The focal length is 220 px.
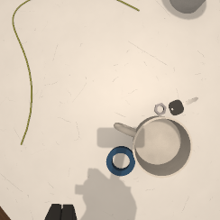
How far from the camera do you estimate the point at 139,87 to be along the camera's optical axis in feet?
1.264

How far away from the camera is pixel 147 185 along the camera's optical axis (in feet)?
1.251

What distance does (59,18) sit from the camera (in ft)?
1.326

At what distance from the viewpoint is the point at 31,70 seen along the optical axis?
41.0 centimetres

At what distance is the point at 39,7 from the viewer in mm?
410

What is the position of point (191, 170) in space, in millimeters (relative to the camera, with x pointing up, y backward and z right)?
(-106, -372, 153)

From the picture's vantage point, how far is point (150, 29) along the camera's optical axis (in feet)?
1.259

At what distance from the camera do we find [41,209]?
0.405 m

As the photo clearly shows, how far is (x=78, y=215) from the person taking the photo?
395 mm

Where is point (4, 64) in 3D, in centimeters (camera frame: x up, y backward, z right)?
(10.2, -41.8, -22.3)

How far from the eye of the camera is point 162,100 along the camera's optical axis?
14.97 inches

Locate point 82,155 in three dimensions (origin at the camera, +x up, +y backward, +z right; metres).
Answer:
(-0.085, -0.396, -0.051)
